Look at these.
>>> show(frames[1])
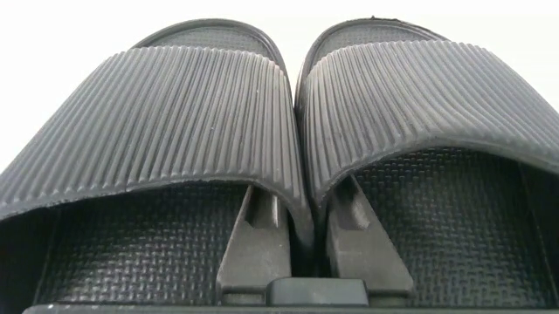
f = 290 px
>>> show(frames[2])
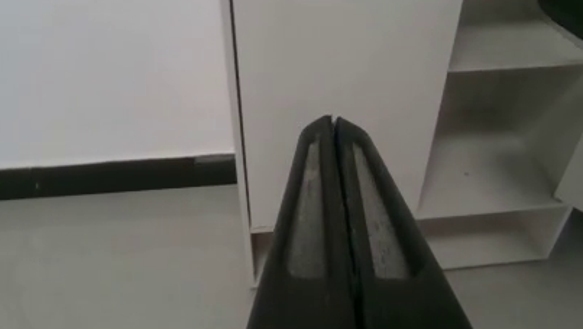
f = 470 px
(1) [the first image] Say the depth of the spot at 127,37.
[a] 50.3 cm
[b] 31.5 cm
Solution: [b] 31.5 cm
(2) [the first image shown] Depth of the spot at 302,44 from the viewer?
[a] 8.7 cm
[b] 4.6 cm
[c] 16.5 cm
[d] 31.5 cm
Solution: [d] 31.5 cm
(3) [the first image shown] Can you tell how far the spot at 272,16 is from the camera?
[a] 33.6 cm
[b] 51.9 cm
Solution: [a] 33.6 cm
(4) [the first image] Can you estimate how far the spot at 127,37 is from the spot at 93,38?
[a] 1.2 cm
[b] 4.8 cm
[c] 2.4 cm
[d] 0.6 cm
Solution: [b] 4.8 cm
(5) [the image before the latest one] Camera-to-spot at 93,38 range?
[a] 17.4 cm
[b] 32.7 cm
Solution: [b] 32.7 cm
